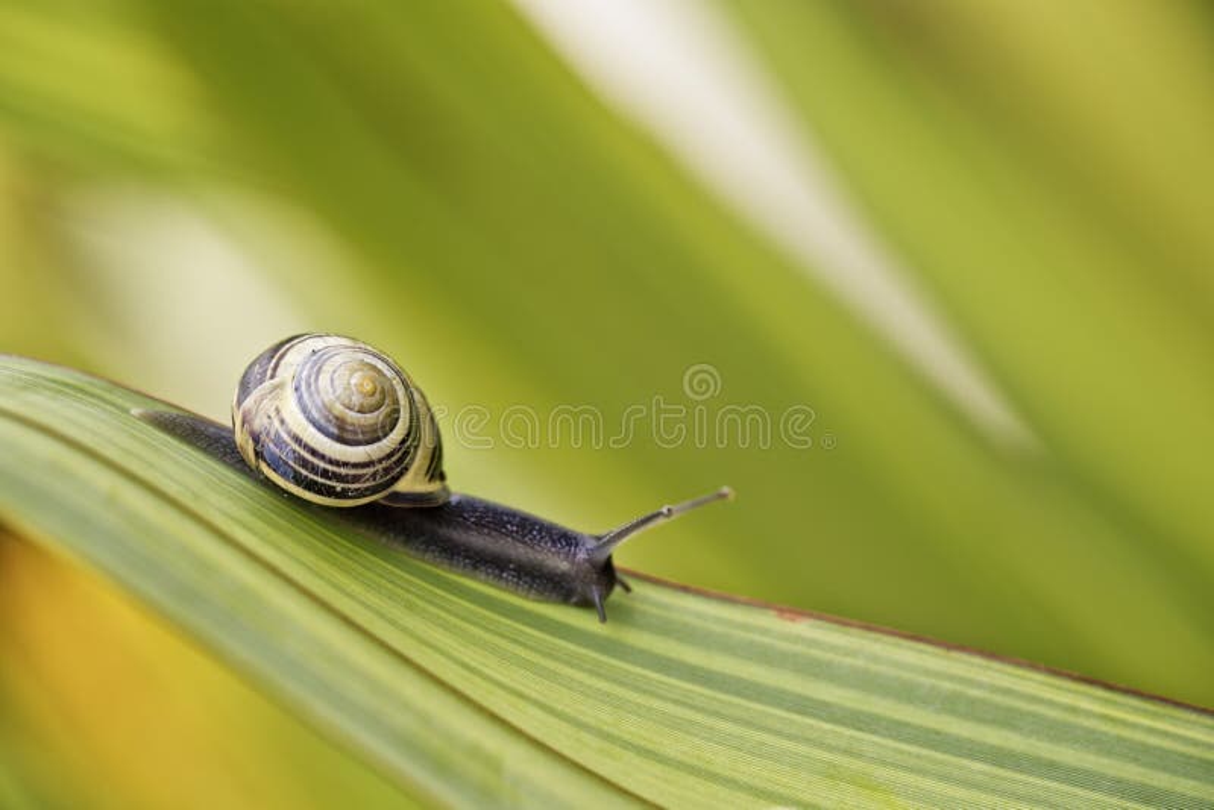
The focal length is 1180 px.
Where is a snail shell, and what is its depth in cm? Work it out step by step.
Position in the image: (339, 423)
Opposite edges: (240, 379), (445, 477)
Size in pixels = sqrt((445 - 240)^2 + (477 - 379)^2) = 227 px
Actual size ≈ 2.0 cm
Depth = focal length * actual size / size in pixels = 1180 * 2.0 / 227 = 10.4 cm
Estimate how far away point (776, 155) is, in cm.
11.5
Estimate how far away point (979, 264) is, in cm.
10.6
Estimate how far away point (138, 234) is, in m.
0.119
